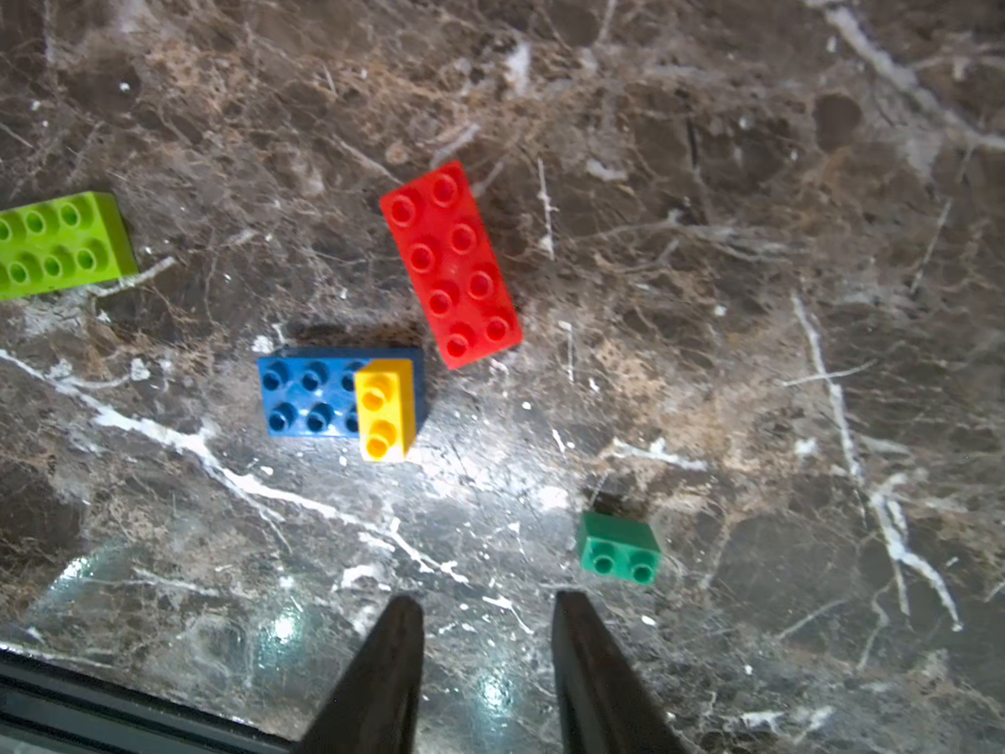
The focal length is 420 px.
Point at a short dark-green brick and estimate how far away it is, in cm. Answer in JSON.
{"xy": [620, 547], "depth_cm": 17.9}
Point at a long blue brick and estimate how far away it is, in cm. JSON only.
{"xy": [304, 399], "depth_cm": 17.3}
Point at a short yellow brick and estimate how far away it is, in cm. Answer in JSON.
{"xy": [386, 411], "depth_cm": 15.0}
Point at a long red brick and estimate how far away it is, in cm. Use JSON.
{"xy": [450, 265], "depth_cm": 15.5}
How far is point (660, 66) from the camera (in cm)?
15.1
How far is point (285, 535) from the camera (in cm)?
21.4
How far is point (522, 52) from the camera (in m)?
0.153
